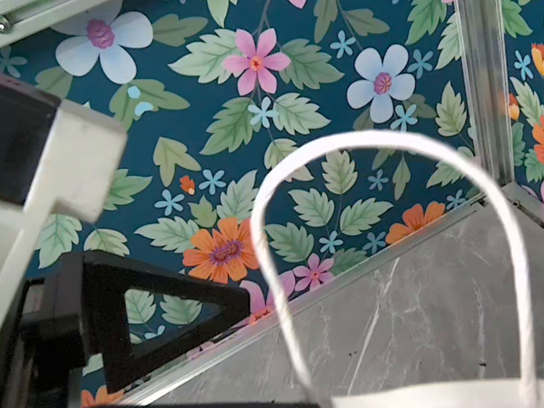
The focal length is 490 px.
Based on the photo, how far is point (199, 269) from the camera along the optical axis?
2.078 ft

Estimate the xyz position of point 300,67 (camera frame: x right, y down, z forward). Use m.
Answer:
(0.037, -0.141, 0.545)

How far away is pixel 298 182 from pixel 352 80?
0.13 metres

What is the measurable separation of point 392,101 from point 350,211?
14.7 centimetres

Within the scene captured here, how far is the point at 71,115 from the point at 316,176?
0.47 m

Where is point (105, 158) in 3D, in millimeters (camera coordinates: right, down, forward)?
(-50, -13, 164)

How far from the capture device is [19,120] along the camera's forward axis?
0.506ft

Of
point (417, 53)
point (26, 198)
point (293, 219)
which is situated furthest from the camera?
point (293, 219)

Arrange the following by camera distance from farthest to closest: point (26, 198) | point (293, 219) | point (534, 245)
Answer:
point (293, 219)
point (534, 245)
point (26, 198)

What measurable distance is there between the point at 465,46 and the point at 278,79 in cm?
23.0

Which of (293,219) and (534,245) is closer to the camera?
(534,245)

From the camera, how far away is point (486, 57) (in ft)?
1.82

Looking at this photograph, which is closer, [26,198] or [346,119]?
[26,198]

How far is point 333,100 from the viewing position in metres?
0.57

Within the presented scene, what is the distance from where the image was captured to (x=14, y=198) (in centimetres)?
15.9

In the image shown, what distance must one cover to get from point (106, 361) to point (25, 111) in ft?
0.45

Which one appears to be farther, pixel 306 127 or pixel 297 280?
pixel 297 280

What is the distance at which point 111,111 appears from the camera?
521 millimetres

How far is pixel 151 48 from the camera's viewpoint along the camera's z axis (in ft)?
1.65

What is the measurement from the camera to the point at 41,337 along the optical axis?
191 mm

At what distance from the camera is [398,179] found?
643 mm

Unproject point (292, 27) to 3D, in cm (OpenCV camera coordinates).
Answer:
(2.7, -17.5, 52.3)

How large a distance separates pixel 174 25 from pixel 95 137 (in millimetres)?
367
